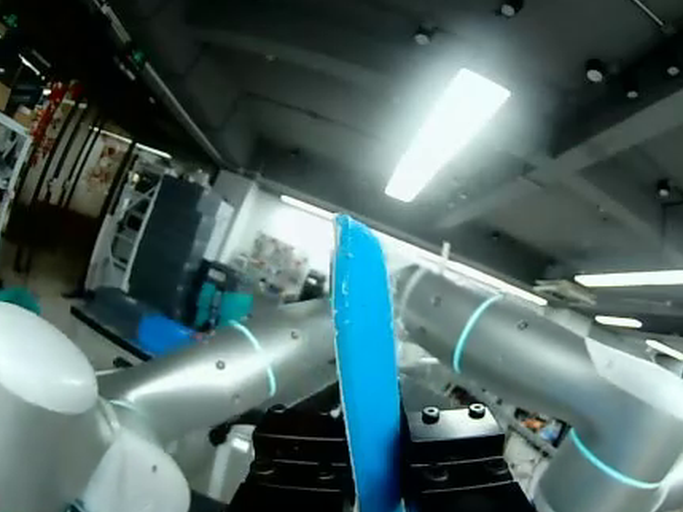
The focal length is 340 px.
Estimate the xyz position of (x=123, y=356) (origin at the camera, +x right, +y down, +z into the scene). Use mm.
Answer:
(-997, 444, 1239)

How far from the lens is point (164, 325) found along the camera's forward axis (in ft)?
4.480

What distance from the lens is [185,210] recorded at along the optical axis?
65.25 inches

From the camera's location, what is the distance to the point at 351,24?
211.3cm

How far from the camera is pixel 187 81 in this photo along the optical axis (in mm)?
2961

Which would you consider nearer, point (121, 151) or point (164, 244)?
point (164, 244)

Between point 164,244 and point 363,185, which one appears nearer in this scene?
point 164,244

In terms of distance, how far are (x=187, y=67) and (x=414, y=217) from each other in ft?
11.653

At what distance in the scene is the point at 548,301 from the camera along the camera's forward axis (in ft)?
14.888

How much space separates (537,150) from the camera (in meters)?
2.167

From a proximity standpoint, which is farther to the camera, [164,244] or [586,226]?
[586,226]

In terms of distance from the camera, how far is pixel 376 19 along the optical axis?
1972mm

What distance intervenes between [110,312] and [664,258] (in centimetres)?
461.6

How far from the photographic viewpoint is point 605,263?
3.226 metres

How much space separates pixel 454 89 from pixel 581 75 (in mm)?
896

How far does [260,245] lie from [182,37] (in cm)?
312.7

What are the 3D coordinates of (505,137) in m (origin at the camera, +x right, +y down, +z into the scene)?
(1.249, -0.931, 2.273)
